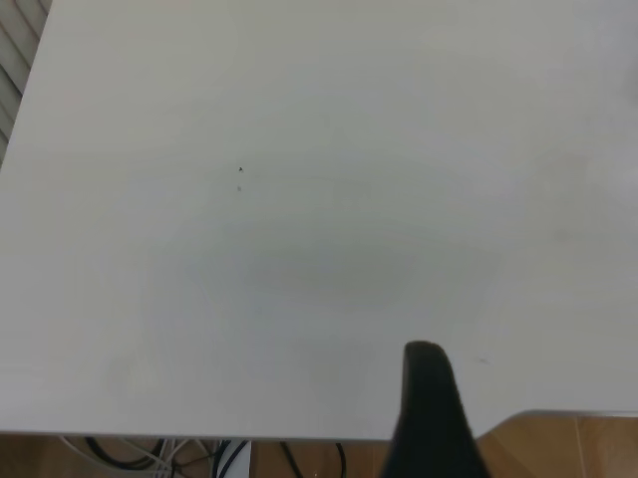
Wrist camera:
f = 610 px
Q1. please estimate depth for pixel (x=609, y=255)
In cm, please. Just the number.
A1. 51.0

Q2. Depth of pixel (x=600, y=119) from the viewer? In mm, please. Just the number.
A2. 570

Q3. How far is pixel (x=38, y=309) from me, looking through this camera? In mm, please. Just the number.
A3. 503

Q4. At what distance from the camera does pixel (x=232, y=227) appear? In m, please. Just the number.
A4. 0.530

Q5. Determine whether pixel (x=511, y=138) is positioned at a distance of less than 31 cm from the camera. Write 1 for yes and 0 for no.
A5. 0

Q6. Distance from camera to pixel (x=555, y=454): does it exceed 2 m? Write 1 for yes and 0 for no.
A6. 0

